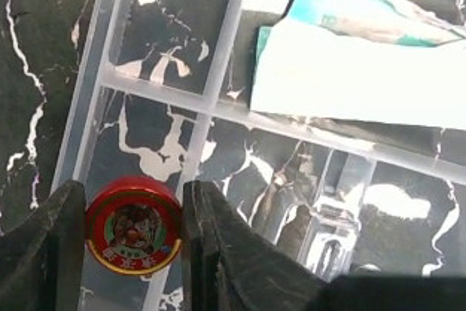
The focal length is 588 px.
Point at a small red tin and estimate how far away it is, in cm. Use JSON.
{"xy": [131, 226], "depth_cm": 14.5}
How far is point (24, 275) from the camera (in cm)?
8.4
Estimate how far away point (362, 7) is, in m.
0.171
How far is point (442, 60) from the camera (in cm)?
17.1
